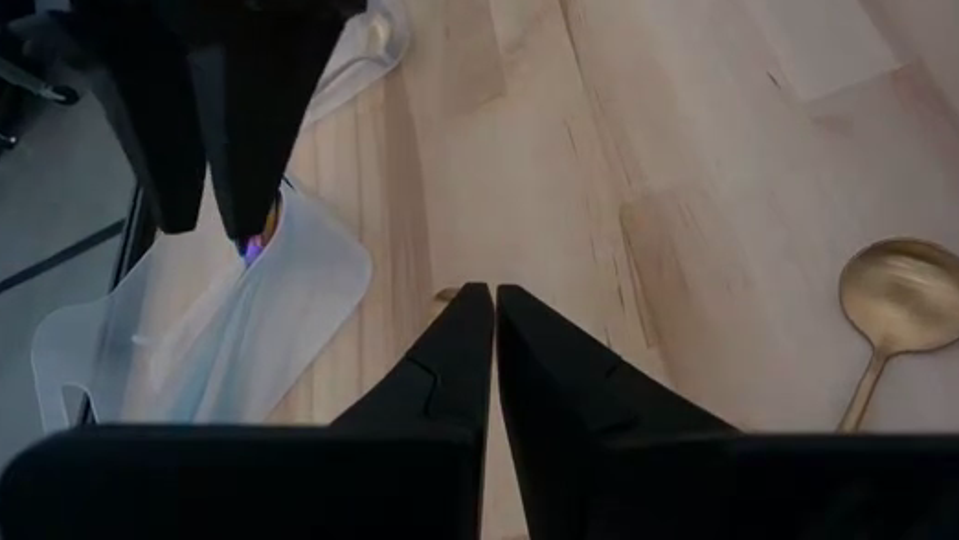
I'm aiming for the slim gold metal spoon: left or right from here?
right
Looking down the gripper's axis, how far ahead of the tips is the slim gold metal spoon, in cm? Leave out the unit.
9.4
